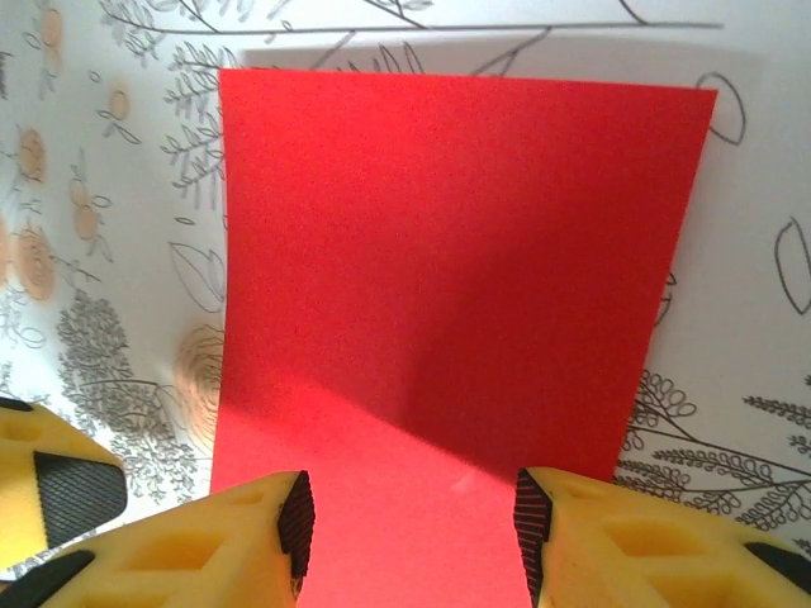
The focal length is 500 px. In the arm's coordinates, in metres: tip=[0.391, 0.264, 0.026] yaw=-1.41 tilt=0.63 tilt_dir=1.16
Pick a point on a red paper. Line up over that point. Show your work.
Red paper: pixel (451, 246)
Where the gripper would land: (440, 470)
Offset right in the image: about 0.003 m
Offset up in the image: about 0.046 m
Image right, in the arm's axes = (cos(yaw), sin(yaw)) = (cos(-1.41), sin(-1.41)) = (0.160, -0.987)
Image up, in the arm's axes = (-sin(yaw), cos(yaw)) = (0.987, 0.160)
Move = offset right * image right + offset up * image up = 0.003 * (0.160, -0.987) + 0.046 * (0.987, 0.160) = (0.046, 0.004) m
New position = tip + move = (0.391, 0.264) + (0.046, 0.004) = (0.437, 0.268) m
Distance to move = sqrt(0.046^2 + 0.004^2) = 0.046 m
Lined up already (within 0.02 m)? 0.046 >= 0.02, so no
